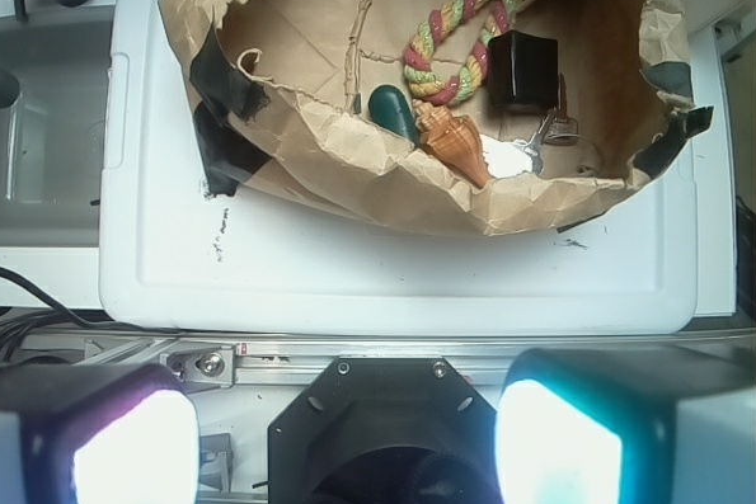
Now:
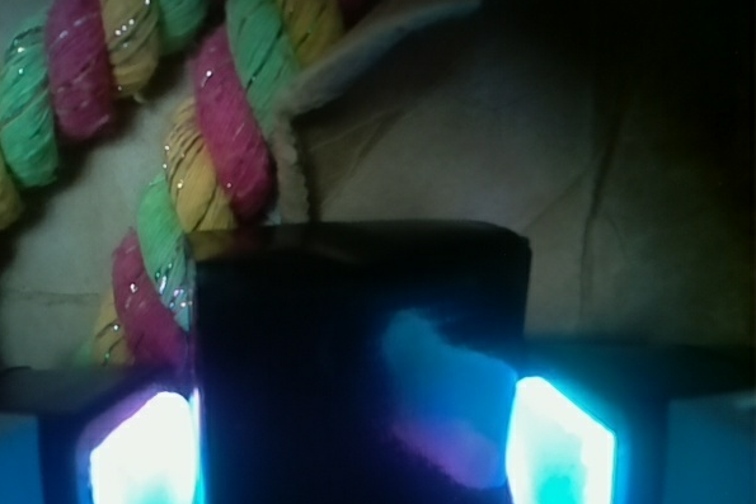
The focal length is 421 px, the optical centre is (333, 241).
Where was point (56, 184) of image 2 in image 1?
[457, 25]
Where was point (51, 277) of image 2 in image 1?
[454, 46]
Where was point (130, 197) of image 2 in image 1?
[475, 29]
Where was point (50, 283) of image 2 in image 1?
[454, 48]
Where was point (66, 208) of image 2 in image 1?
[460, 31]
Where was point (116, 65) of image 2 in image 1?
out of view
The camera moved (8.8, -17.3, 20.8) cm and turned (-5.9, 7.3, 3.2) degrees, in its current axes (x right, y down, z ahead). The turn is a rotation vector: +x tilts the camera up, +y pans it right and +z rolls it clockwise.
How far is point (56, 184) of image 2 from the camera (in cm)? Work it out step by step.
In image 1: (457, 25)
Lens distortion: too large to triangulate
Estimated depth ≈ 6.8 cm
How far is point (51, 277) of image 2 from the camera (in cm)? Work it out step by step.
In image 1: (454, 46)
Lens distortion: too large to triangulate
Estimated depth ≈ 6.9 cm
